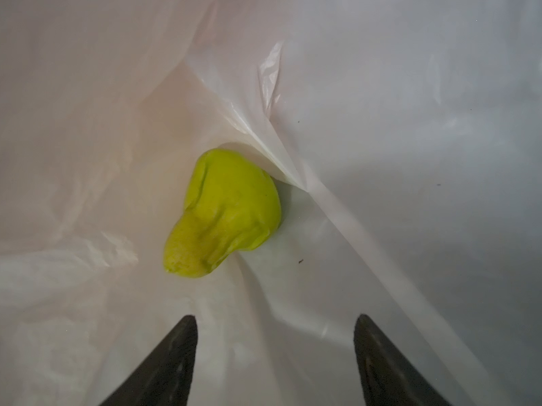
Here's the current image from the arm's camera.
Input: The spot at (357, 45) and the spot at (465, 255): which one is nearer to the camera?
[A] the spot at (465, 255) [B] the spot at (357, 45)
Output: [A]
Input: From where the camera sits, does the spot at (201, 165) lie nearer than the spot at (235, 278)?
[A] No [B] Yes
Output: [B]
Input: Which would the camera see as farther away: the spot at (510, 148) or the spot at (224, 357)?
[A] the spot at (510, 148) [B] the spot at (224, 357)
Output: [B]
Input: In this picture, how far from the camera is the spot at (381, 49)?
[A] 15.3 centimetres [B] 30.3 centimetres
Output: [A]
